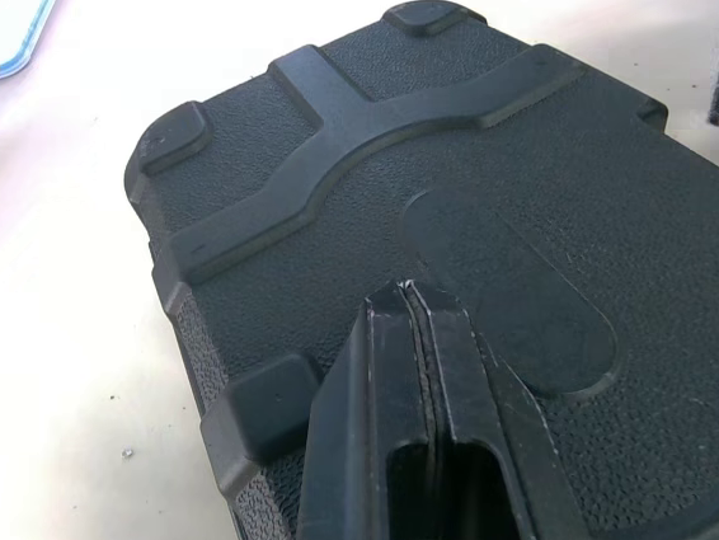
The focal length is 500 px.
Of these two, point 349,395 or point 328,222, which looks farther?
point 328,222

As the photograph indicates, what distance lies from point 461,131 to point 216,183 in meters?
0.071

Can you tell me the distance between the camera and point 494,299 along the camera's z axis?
0.104 meters

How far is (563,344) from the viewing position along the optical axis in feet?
0.313

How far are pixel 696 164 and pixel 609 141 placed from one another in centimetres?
2.1

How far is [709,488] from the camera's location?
0.273 ft

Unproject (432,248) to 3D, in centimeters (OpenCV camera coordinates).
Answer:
(1.7, -0.5, 11.4)

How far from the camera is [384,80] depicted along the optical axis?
0.166 m

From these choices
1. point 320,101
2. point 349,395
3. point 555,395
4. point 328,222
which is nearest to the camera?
point 349,395

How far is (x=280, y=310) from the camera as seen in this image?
0.371 feet

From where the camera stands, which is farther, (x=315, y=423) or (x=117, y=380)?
(x=117, y=380)

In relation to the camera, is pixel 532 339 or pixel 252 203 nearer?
pixel 532 339

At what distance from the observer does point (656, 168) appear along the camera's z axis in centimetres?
11.9

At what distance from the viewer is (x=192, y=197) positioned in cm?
14.3

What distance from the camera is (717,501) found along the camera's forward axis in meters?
0.081

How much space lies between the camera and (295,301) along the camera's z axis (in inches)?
4.47

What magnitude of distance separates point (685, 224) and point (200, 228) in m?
0.115

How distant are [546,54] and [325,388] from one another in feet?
0.432

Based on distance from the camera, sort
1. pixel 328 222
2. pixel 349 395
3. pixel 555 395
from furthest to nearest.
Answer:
1. pixel 328 222
2. pixel 555 395
3. pixel 349 395

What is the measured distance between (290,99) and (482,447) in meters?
0.140

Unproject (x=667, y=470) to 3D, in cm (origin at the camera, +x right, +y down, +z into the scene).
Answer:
(5.3, 3.5, 8.5)

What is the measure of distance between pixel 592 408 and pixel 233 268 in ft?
0.276

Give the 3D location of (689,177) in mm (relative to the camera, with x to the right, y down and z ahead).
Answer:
(78, -22, 117)
